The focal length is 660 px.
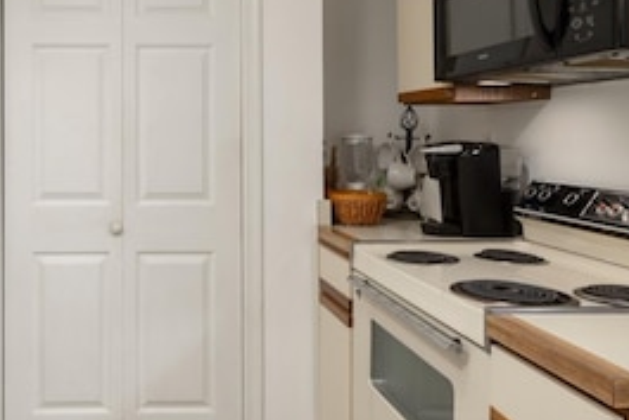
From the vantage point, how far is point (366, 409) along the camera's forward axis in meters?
2.18

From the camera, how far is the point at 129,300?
8.49 ft

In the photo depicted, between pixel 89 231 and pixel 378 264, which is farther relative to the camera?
pixel 89 231

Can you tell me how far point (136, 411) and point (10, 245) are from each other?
82cm

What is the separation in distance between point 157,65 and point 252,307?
1.01 meters

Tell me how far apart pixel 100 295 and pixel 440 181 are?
132 cm

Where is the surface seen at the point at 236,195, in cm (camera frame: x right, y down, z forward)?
(-32, -6, 265)

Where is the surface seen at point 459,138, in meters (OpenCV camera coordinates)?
(0.57, -0.32, 3.06)

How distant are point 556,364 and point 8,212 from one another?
196cm

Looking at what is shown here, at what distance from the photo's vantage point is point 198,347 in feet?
8.78

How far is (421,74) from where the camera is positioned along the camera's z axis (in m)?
2.44

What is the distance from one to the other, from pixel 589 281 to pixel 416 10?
1096 mm

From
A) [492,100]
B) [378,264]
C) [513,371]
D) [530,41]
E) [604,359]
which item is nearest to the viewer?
[604,359]

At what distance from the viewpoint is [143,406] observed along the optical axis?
2.63 meters

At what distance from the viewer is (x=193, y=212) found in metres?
2.62

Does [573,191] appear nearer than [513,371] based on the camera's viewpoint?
No

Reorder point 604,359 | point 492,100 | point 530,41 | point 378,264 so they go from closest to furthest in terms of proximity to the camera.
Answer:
point 604,359, point 530,41, point 378,264, point 492,100

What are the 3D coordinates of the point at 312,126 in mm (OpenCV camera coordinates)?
(-28, -325, 2617)

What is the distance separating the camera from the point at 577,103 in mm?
2285

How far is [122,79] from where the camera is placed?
2.47 meters

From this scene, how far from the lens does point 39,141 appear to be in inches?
95.4

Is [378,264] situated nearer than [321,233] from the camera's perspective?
Yes

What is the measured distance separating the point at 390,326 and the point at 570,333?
702 mm
